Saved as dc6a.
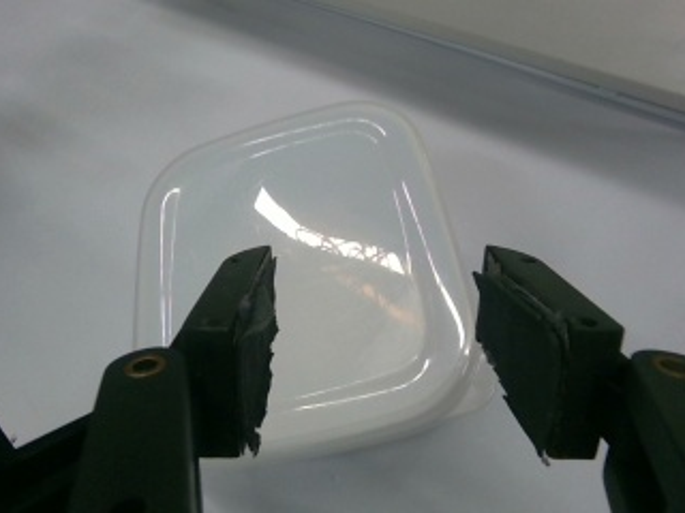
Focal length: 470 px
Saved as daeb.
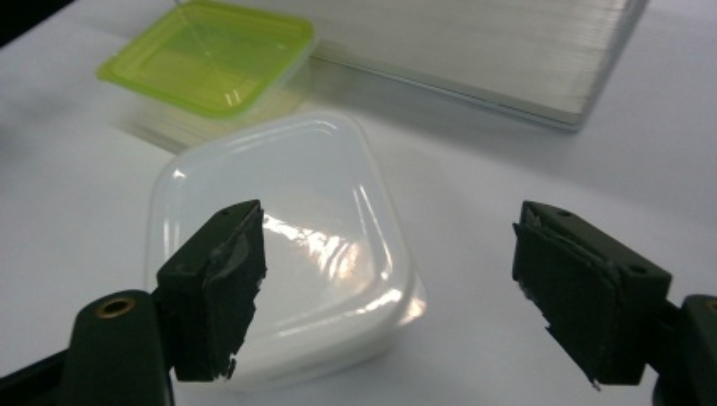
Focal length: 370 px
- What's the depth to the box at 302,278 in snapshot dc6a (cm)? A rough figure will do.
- 23 centimeters or so.
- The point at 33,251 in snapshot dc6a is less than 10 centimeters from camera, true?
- no
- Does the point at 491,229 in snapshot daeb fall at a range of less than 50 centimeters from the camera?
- yes
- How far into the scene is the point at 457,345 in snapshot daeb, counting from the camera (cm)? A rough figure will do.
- Depth: 19 centimeters.
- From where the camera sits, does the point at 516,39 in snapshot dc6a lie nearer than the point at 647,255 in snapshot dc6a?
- no
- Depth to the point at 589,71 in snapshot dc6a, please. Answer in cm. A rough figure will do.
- About 22 centimeters from the camera.
